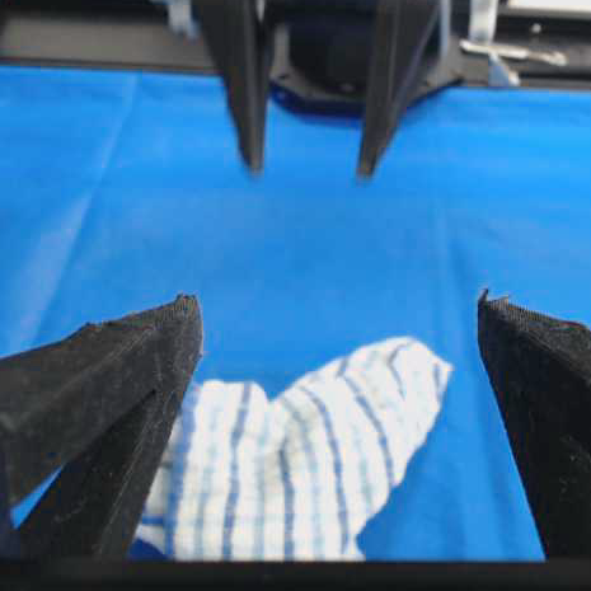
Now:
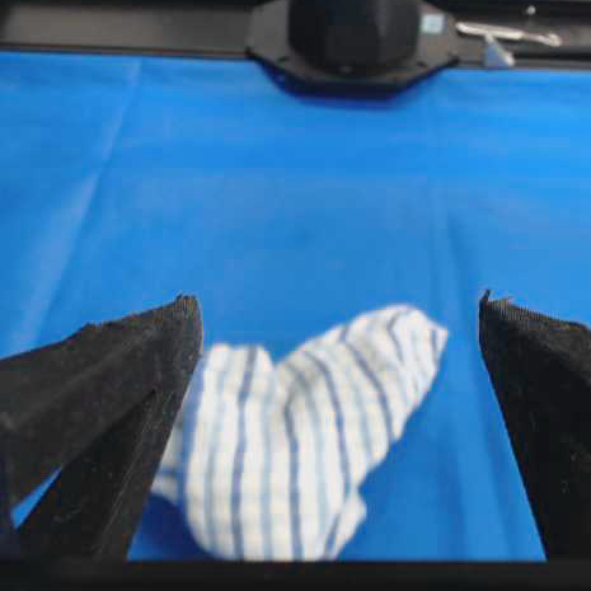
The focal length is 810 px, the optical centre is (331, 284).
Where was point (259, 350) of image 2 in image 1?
[254, 385]
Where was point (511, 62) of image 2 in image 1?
[516, 82]
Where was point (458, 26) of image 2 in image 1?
[461, 44]
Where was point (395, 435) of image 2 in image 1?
[396, 480]
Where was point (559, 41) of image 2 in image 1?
[565, 60]
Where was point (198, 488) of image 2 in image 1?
[188, 538]
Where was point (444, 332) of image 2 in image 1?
[446, 366]
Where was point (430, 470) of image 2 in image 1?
[431, 516]
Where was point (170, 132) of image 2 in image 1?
[167, 152]
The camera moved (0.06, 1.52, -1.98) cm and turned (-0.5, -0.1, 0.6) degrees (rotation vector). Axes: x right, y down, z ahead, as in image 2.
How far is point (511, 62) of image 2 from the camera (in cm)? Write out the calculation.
Match in image 1: (516, 82)
Lens distortion: small
With the camera's turn undone = (516, 82) rotated by (0.5, 0.1, -0.6) degrees = (516, 72)
Parallax in y = 72 - 62 = 10 px
Pixels from centre = 72 - 284 = -212 px
Depth = (focal length * move down - pixels from centre * move ahead) / parallax = (810 * 1.52 - (-212) * (-1.98)) / 10 = (1231.2 - 419.76) / 10 = 811.44 / 10 = 81.1 cm
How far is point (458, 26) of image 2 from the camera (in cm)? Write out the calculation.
Match in image 1: (461, 44)
Lens distortion: small
With the camera's turn undone = (461, 44) rotated by (0.5, 0.1, -0.6) degrees = (460, 35)
Parallax in y = 35 - 26 = 9 px, too small to triangulate
Depth by eye: about 88.8 cm
